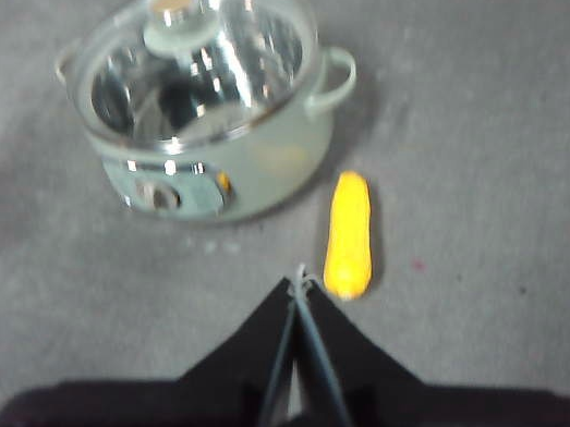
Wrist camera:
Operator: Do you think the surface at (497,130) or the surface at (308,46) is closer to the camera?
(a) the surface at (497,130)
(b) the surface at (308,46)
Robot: (b)
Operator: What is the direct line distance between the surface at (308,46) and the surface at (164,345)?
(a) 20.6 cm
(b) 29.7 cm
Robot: (b)
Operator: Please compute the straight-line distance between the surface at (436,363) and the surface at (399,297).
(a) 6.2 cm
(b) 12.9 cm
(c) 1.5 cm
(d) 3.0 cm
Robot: (a)
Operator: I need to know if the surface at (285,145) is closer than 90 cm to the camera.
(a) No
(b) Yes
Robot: (b)
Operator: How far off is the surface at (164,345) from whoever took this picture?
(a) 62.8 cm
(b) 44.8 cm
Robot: (b)
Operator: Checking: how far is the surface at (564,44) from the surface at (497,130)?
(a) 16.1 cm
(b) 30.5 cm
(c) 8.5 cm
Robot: (a)
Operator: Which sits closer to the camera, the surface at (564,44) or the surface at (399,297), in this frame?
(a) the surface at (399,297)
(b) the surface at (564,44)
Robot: (a)
